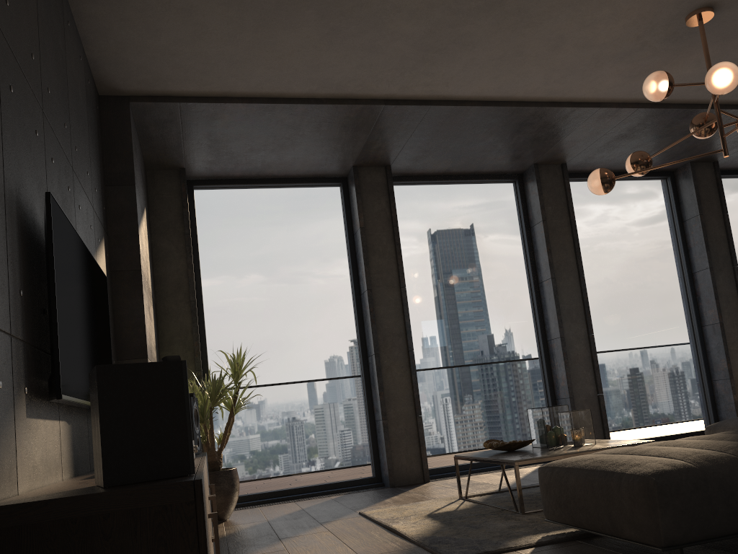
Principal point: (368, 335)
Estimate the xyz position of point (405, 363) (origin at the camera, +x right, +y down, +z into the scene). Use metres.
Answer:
(0.34, 0.26, 5.90)

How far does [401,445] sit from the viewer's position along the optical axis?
19.0ft

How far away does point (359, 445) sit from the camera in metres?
5.96

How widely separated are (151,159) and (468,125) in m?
2.71

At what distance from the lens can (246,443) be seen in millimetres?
5713

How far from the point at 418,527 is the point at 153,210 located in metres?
3.66

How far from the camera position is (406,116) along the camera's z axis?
5.15 metres

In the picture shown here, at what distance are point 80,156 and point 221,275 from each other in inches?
98.7

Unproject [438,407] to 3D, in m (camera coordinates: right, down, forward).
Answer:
(0.68, 0.71, 6.20)

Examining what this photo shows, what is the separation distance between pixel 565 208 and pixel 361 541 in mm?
4473

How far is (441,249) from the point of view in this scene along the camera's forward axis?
21.2ft

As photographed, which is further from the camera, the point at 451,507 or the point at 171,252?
the point at 171,252

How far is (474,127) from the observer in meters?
5.50

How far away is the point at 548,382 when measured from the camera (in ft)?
21.3

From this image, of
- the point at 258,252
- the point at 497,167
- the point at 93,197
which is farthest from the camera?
the point at 497,167

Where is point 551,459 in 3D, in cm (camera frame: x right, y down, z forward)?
(104, 70, 361)

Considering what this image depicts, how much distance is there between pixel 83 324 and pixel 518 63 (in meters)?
3.58

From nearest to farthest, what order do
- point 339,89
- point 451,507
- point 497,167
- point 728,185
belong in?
point 451,507
point 339,89
point 497,167
point 728,185

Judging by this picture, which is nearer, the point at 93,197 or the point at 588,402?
the point at 93,197

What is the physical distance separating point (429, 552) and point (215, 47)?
3.26 metres

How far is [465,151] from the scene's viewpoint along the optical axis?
600cm

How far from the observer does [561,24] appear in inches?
166

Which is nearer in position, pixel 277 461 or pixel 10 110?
pixel 10 110
